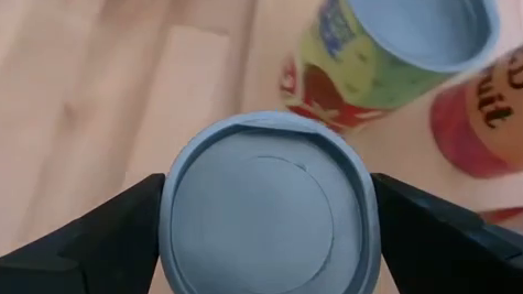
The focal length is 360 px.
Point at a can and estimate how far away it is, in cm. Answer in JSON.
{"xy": [402, 30], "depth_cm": 13.5}
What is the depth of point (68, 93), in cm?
23.0
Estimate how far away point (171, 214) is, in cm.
9.6
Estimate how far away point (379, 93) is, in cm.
14.3
